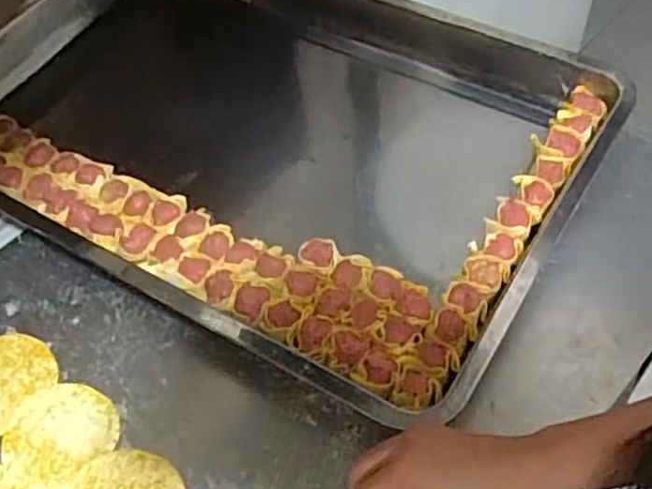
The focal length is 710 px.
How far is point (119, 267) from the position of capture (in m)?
0.556

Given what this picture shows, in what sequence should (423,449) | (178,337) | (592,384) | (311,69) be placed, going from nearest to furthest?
(423,449), (592,384), (178,337), (311,69)

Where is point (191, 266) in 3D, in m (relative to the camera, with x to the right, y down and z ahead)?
(-0.106, 0.018, 0.567)

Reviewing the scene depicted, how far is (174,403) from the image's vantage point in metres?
0.533

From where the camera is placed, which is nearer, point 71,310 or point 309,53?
point 71,310

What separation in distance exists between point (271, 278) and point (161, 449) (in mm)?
150

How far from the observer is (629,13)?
1783mm

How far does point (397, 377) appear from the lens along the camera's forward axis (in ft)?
1.622

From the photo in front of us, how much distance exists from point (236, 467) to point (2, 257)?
292mm

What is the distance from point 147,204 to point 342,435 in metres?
0.256

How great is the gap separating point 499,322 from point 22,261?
0.408 metres

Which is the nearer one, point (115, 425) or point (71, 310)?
point (115, 425)

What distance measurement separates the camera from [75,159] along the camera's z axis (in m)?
0.644

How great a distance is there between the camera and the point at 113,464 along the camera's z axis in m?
0.508

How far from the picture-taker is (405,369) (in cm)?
49.9

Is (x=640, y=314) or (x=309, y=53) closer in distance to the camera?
(x=640, y=314)

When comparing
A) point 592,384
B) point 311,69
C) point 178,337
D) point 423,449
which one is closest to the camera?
point 423,449

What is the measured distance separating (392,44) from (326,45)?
73 millimetres

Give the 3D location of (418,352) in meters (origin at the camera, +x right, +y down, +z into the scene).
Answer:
(0.067, 0.078, 0.505)

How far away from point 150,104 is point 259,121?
4.26 inches

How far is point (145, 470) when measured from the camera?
19.76 inches

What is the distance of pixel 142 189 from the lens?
61.8 centimetres

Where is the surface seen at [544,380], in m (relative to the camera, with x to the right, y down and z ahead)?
(0.164, 0.103, 0.521)
